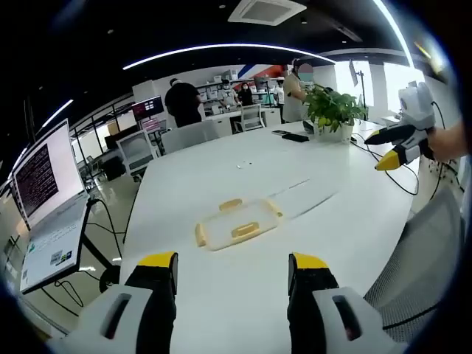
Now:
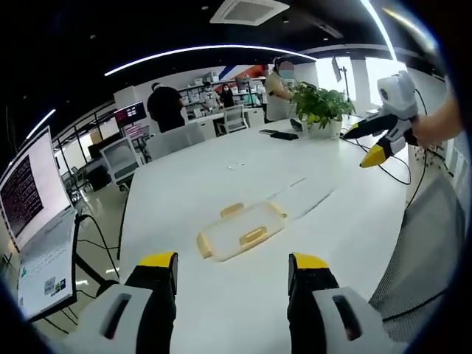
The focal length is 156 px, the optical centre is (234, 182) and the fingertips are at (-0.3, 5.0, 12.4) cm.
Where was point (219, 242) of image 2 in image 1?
[214, 233]
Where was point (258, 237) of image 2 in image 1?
[250, 232]
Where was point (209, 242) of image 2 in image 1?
[204, 232]
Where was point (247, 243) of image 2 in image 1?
[239, 236]
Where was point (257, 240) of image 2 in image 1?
[249, 234]
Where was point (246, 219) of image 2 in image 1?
[243, 214]
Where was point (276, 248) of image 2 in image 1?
[266, 244]
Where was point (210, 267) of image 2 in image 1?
[204, 256]
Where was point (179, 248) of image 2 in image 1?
[179, 236]
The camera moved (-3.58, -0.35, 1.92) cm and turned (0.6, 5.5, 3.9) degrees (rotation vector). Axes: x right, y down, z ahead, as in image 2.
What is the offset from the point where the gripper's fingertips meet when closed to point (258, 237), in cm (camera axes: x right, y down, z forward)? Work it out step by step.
In image 1: (250, 232)
Lens distortion: small
With the camera's turn undone = (250, 232) rotated by (-0.6, -5.5, -3.9) degrees = (238, 233)
Shift in x = 238 - 258 = -20 px
Pixels from centre = 238 - 234 = 4 px
Depth = (focal length · move right - pixels from centre · move ahead) / shift = (156 · (-3.58) - 4 · 1.92) / (-20) = (-558.48 - 7.68) / (-20) = -566.16 / (-20) = 28.3 cm
Right of the camera ≈ 4.7 cm
Down from the camera ≈ 10.5 cm
From the fingertips = (right, down, depth) - fingertips = (4.7, 10.5, 28.3) - (-0.3, 5.0, 12.4) = (5.0, 5.5, 15.9) cm
Between the fingers? no
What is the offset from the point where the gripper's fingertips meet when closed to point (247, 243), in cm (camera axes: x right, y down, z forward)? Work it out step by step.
In image 1: (239, 236)
Lens distortion: small
With the camera's turn undone = (239, 236) rotated by (-0.6, -5.5, -3.9) degrees = (228, 238)
Shift in x = 228 - 247 = -19 px
Pixels from centre = 228 - 234 = -6 px
Depth = (focal length · move right - pixels from centre · move ahead) / shift = (156 · (-3.58) - (-6) · 1.92) / (-19) = (-558.48 - (-11.52)) / (-19) = -546.96 / (-19) = 28.8 cm
Right of the camera ≈ 2.6 cm
Down from the camera ≈ 11.8 cm
From the fingertips = (right, down, depth) - fingertips = (2.6, 11.8, 28.8) - (-0.3, 5.0, 12.4) = (2.9, 6.8, 16.4) cm
Between the fingers? no
